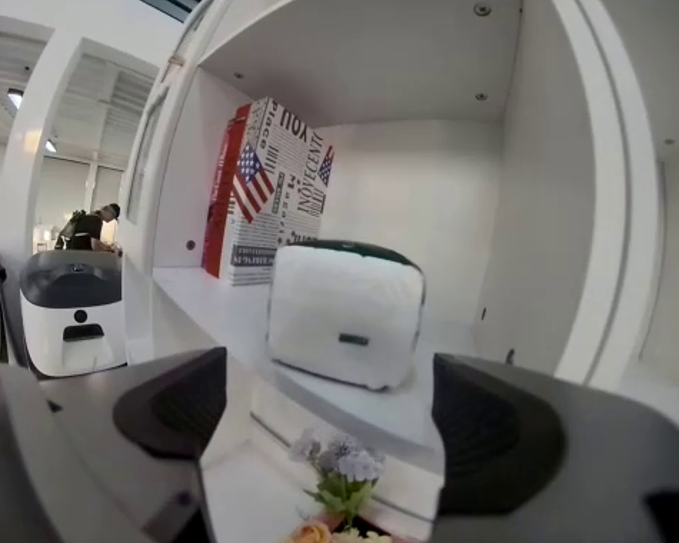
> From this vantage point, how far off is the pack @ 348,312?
11.8 cm
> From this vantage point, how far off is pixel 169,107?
20.4 cm
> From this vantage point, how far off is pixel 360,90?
25.1 cm
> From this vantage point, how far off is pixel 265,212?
27.8 cm
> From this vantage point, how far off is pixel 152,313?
25.8 cm
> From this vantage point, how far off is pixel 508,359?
11.8 cm
